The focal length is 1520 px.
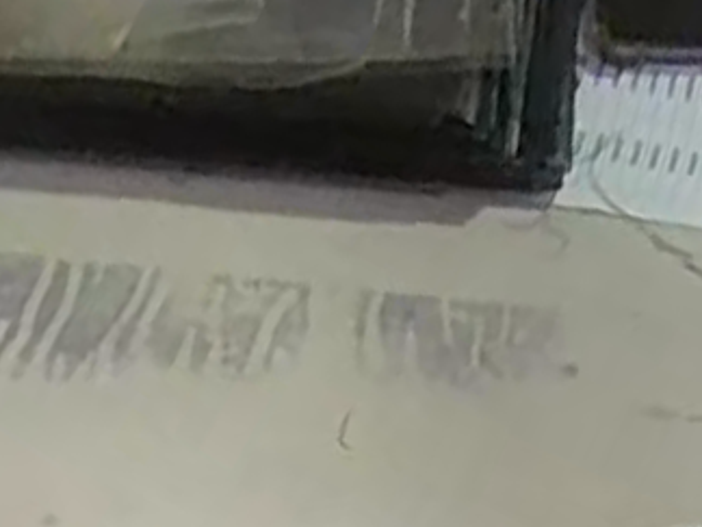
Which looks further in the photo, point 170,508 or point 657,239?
point 657,239

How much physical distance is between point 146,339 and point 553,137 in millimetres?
175

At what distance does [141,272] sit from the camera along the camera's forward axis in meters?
0.59

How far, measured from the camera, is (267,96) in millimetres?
593

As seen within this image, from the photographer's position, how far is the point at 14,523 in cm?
52.5

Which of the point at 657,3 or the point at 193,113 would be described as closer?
the point at 193,113

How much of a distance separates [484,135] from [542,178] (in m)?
0.03

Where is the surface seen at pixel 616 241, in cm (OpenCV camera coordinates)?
(10.2, -0.8, 58.1)

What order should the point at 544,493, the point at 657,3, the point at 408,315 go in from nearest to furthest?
the point at 544,493 < the point at 408,315 < the point at 657,3

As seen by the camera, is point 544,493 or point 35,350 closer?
point 544,493

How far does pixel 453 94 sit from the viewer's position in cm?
58.8

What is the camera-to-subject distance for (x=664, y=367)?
541mm

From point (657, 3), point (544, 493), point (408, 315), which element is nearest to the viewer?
point (544, 493)

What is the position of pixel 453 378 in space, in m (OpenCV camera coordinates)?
(0.037, 0.041, 0.549)

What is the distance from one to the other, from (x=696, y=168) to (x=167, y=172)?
211 mm

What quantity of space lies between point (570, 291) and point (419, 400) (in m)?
0.07

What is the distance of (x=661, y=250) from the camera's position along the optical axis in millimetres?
575

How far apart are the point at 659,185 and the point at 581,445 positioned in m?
0.13

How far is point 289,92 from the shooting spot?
0.59m

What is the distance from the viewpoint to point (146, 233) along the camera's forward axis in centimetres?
60.3

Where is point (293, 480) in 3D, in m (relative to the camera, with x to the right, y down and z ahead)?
(-0.019, 0.074, 0.523)

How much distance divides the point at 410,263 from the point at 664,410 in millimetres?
114

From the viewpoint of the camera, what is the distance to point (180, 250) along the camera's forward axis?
1.957ft
